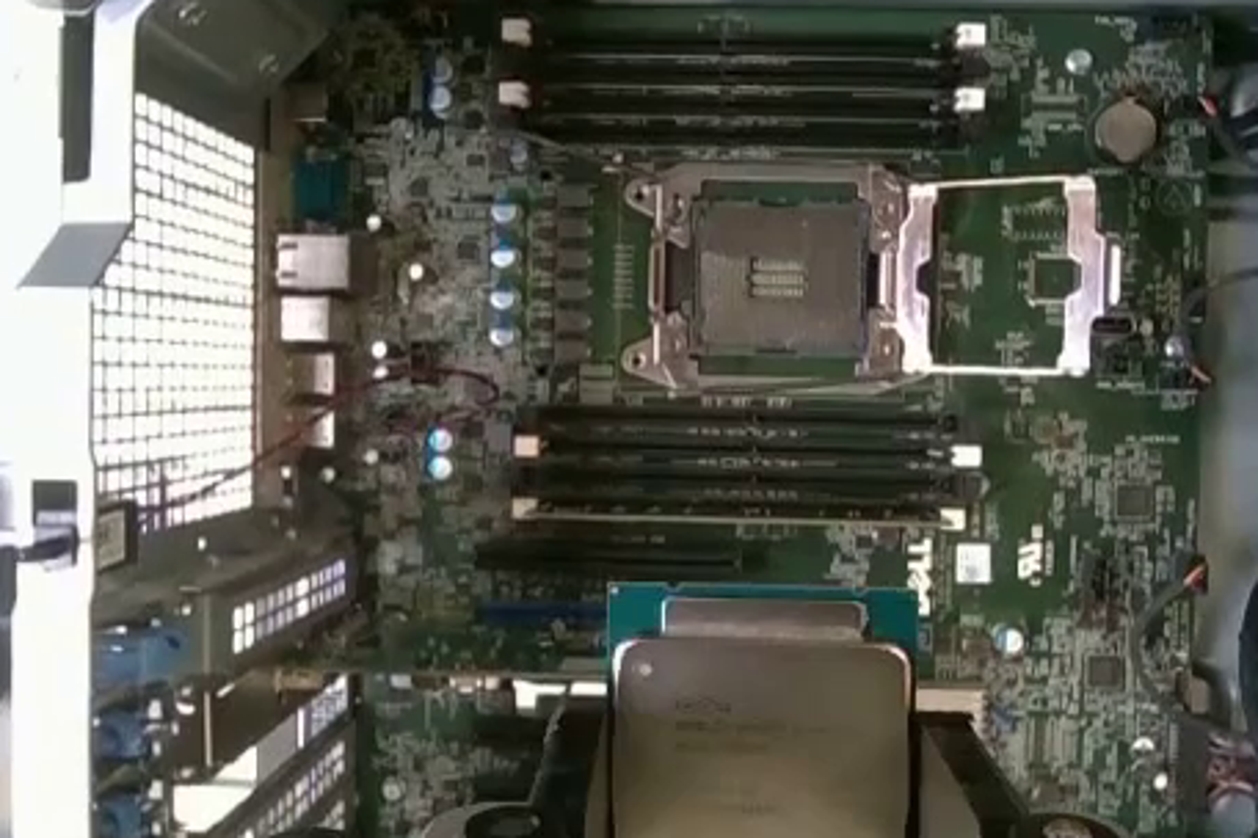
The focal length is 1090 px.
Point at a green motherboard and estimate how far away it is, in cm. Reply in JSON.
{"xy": [986, 475], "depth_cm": 37.0}
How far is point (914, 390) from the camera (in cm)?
36.8
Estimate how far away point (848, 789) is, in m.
0.157
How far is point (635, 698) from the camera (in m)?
0.160
